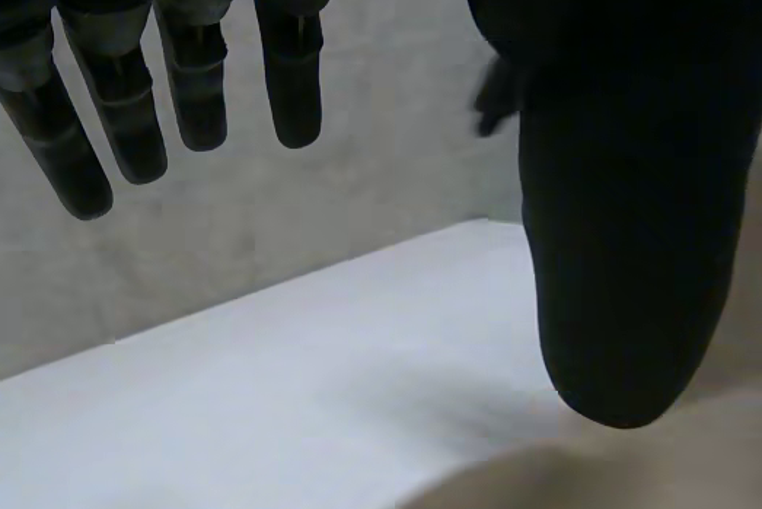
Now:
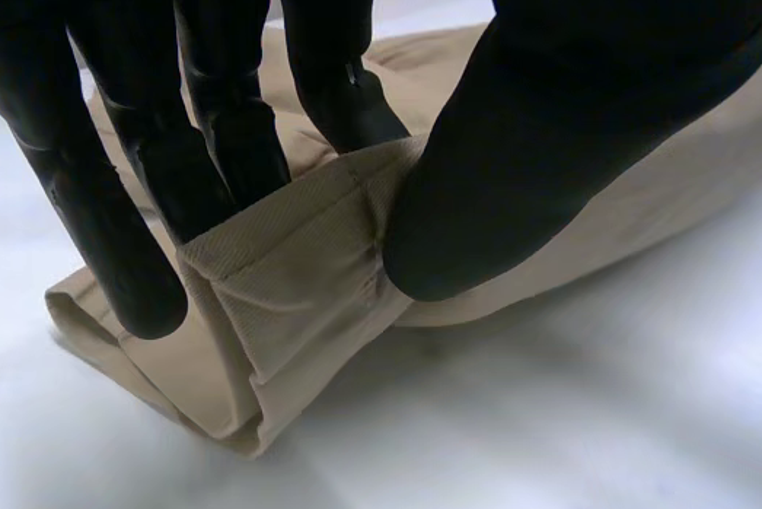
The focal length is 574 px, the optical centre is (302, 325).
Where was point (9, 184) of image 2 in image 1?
out of view
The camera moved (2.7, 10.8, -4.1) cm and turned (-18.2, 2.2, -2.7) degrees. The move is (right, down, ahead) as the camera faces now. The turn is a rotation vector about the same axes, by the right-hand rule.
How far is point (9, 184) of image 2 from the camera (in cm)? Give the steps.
Same point in image 1: out of view, so can't triangulate
Estimated depth: about 47.3 cm
